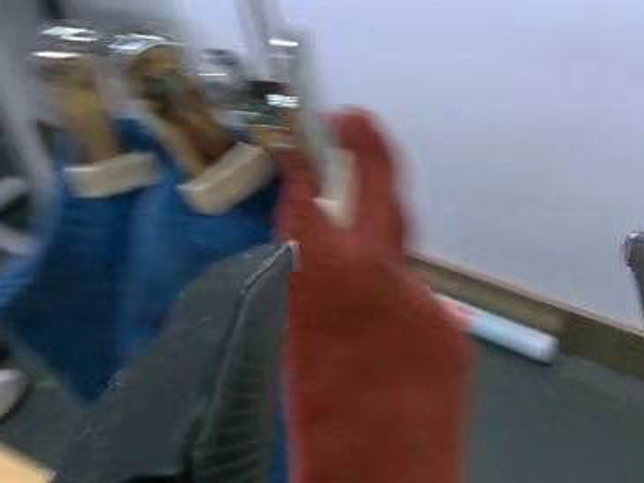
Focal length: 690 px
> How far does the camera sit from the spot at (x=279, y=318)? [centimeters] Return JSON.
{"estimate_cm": 9.3}
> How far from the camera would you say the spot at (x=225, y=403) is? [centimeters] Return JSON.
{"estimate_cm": 7.1}
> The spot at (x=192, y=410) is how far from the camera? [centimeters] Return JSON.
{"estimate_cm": 6.8}
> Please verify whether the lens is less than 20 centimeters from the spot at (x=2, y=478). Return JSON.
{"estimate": false}
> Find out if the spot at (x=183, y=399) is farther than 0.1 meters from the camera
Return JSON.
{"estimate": false}
